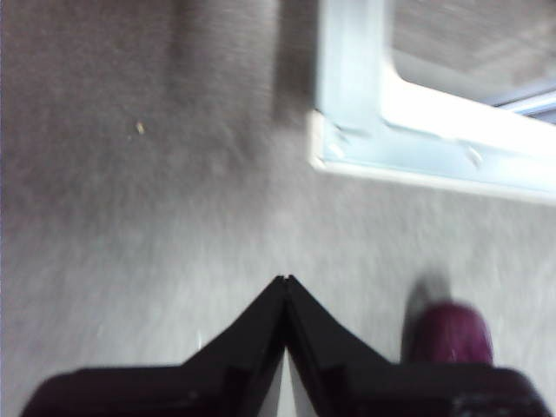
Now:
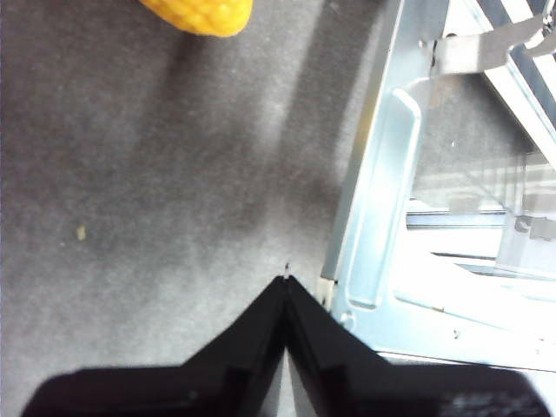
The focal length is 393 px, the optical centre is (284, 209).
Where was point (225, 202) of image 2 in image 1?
[249, 91]
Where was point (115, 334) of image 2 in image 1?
[186, 206]
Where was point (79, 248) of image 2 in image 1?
[142, 139]
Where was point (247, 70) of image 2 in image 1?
out of view
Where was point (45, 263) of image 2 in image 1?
[121, 154]
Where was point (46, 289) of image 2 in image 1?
[126, 173]
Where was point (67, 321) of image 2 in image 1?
[147, 196]
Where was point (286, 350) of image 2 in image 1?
on the gripper
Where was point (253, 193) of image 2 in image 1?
[272, 80]
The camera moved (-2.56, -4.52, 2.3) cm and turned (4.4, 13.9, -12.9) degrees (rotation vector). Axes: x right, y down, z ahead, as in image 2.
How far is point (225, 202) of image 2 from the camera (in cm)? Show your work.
Same point in image 1: (249, 91)
Lens distortion: small
Without the rotation = (249, 91) rotated by (-4.4, -13.9, 12.9) degrees = (177, 103)
Parallax in y = 103 - 202 = -99 px
Pixels from centre = 103 - 209 = -106 px
Depth = (focal length × move down - pixels from centre × move ahead) / parallax = (393 × (-4.52) - (-106) × 2.3) / (-99) = (-1776.36 - (-243.8)) / (-99) = -1532.56 / (-99) = 15.5 cm
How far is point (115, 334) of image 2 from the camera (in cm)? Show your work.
Same point in image 1: (186, 206)
Lens distortion: small
Without the rotation = (186, 206) rotated by (-4.4, -13.9, 12.9) degrees = (77, 202)
Parallax in y = 202 - 334 = -132 px
Pixels from centre = 202 - 209 = -7 px
Depth = (focal length × move down - pixels from centre × move ahead) / parallax = (393 × (-4.52) - (-7) × 2.3) / (-132) = (-1776.36 - (-16.1)) / (-132) = -1760.26 / (-132) = 13.3 cm
